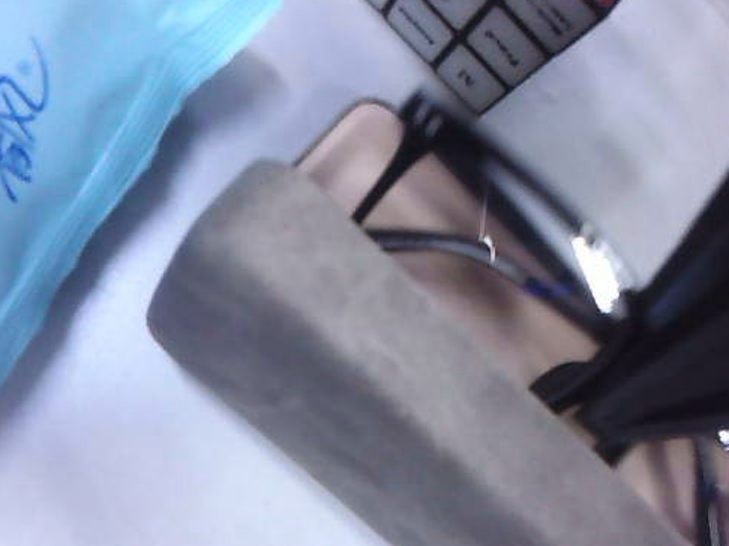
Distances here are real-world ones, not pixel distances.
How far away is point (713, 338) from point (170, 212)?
12.1cm

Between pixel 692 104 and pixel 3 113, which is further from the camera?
pixel 692 104

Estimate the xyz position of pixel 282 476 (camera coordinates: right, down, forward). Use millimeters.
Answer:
(-20, 50, 166)

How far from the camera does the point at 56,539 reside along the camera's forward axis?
0.15 meters

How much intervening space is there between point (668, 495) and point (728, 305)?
10.3 cm

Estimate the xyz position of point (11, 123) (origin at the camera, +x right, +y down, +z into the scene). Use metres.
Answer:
(-0.061, -0.026, 0.122)

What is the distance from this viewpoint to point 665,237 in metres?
0.20

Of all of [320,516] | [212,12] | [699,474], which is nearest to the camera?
[212,12]

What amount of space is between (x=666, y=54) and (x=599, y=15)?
0.09m

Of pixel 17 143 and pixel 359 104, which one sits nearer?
pixel 17 143

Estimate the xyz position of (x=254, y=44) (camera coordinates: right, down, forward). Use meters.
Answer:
(-0.028, -0.058, 0.177)

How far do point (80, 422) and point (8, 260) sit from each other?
0.04 meters

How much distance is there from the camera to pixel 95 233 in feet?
0.53

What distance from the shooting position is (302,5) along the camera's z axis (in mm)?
182

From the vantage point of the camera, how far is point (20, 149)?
0.12m

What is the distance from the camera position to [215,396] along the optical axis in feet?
0.54

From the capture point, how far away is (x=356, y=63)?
18.4 centimetres

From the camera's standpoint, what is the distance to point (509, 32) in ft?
0.52

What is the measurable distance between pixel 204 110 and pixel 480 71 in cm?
7.0

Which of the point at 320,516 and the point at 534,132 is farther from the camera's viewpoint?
the point at 534,132

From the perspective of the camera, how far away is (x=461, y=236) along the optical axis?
0.602ft

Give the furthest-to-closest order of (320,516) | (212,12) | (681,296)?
(320,516) → (212,12) → (681,296)

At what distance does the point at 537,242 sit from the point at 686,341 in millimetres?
76
